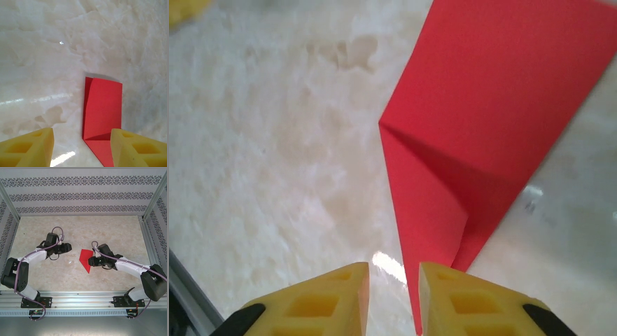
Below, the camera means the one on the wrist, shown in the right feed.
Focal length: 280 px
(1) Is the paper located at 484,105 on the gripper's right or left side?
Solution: right
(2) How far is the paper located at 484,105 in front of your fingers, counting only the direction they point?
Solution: about 0.082 m
